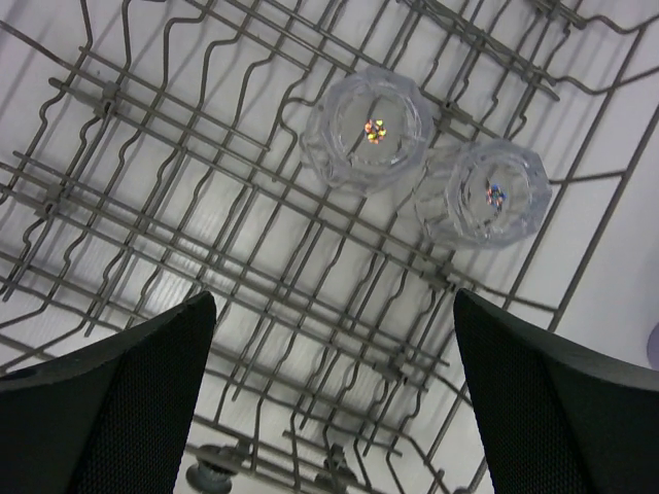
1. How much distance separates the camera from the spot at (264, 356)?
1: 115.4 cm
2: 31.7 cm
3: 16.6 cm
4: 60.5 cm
2
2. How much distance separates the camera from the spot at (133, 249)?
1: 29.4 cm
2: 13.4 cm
1
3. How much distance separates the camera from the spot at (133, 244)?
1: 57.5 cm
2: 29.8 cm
2
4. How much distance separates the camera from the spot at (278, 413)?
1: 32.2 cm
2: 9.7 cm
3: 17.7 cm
1
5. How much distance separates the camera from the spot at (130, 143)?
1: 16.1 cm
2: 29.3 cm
2
